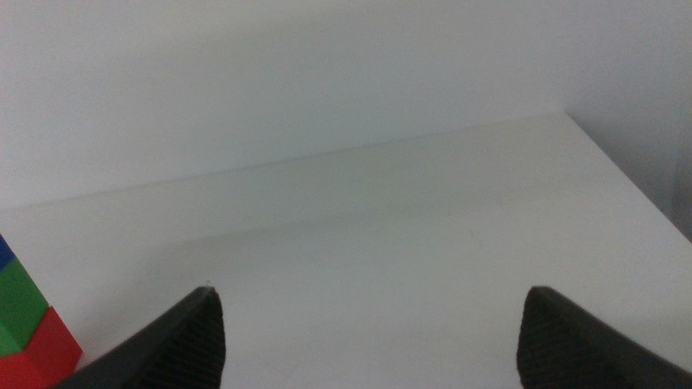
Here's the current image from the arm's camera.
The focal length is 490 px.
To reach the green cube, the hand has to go left.
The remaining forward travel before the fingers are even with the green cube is 7.6 inches.
